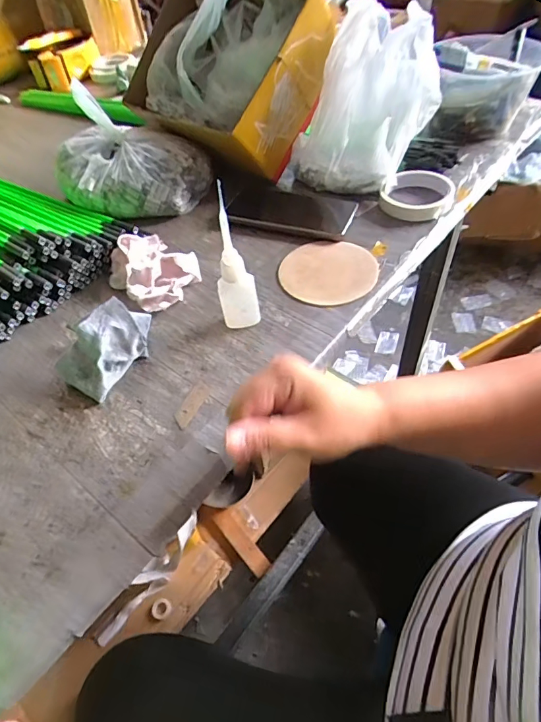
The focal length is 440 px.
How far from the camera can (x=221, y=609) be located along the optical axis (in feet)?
3.217

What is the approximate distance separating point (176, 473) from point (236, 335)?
15.0 centimetres

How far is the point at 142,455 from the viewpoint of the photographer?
0.360m

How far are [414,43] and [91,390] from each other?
500 mm

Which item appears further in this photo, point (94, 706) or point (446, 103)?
point (446, 103)

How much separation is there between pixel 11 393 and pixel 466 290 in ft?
4.276

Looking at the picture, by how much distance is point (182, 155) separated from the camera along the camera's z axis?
557 millimetres

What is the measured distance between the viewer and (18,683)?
10.59 inches

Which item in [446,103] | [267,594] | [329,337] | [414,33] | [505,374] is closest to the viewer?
[505,374]

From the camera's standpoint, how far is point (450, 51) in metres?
0.530

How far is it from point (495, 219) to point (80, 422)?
50.04 inches

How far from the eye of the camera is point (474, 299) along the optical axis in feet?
4.407

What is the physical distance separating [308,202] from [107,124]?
27.5cm

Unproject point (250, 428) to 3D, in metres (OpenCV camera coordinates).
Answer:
(-0.013, 0.041, 0.267)

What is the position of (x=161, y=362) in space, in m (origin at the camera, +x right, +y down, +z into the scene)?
(-0.105, 0.002, 0.423)

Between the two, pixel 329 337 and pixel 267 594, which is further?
pixel 267 594

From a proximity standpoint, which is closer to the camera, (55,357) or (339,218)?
(55,357)

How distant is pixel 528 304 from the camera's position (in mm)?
1309

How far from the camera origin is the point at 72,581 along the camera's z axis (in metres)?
0.303

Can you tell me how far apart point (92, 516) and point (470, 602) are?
29.3 cm

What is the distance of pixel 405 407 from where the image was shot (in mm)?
310

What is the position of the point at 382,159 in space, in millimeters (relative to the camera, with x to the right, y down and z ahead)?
(132, -238, 518)

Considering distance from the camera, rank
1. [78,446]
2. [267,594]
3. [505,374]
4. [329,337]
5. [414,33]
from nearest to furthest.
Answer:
[505,374] < [78,446] < [329,337] < [414,33] < [267,594]
